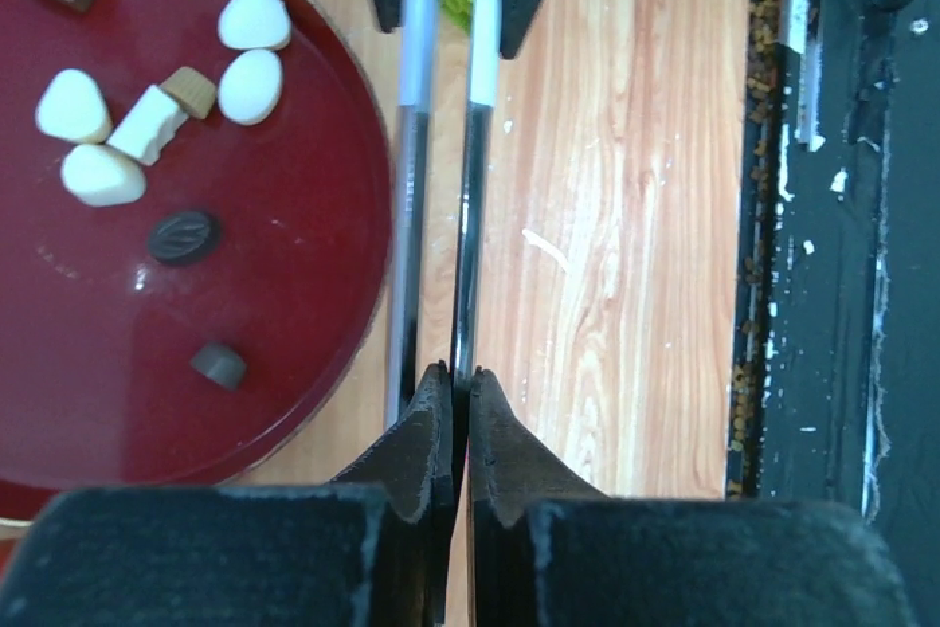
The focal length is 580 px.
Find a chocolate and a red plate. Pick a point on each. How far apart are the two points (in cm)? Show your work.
Chocolate: at (102, 175), depth ≈ 27.9 cm
Red plate: at (22, 387), depth ≈ 28.7 cm
Difference in the image plane ≈ 11.4 cm
Depth difference = 28.7 - 27.9 = 0.8 cm
Total distance = √(difference in the image plane² + depth difference²) = √(11.4² + 0.8²) = 11.4 cm
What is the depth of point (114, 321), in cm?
29.2
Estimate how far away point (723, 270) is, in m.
0.329
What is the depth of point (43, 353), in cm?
28.8
